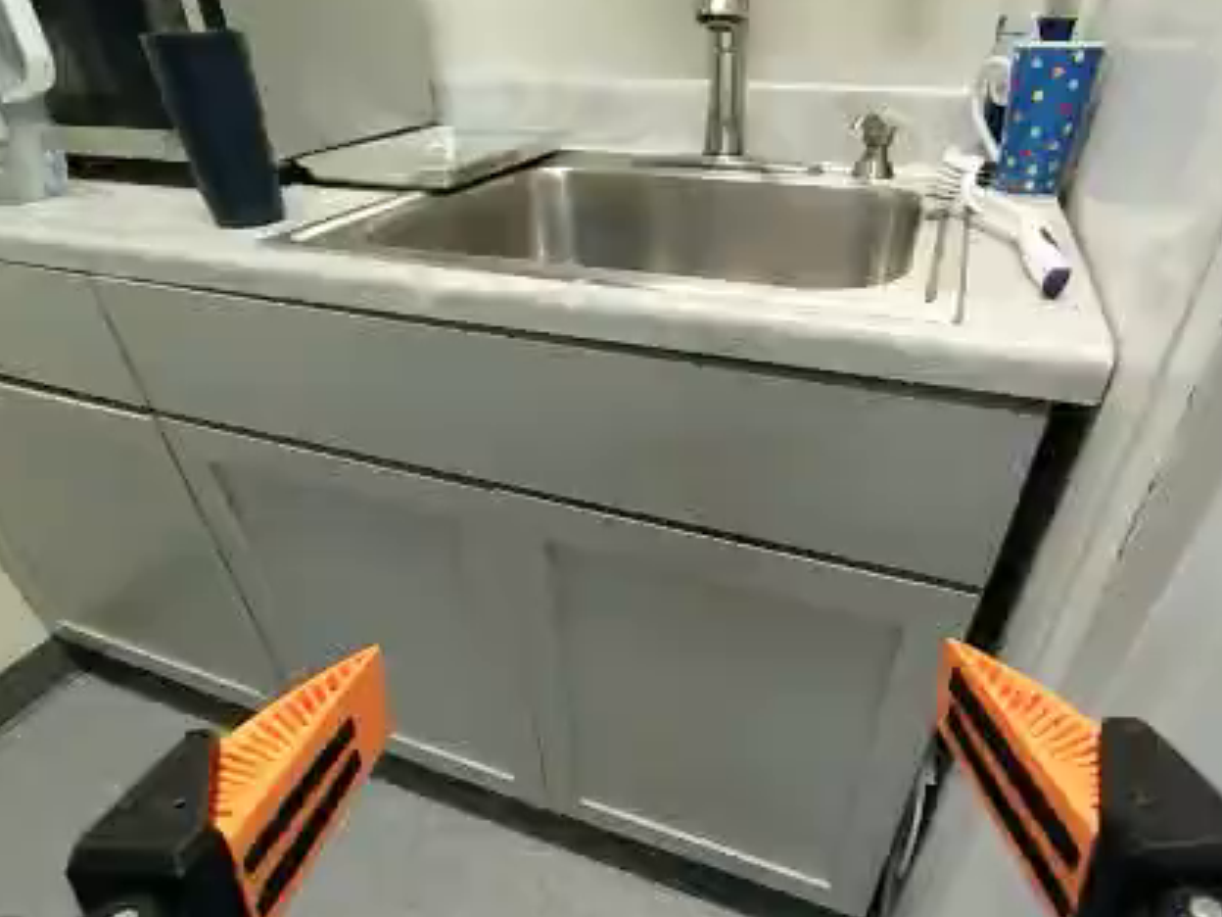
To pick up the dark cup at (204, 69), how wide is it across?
In reality, the dark cup at (204, 69) is 8 cm wide.
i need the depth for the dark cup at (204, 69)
The camera is separated from the dark cup at (204, 69) by 60 cm.
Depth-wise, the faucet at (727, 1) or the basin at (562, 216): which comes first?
For the faucet at (727, 1) versus the basin at (562, 216), closer to the camera is the faucet.
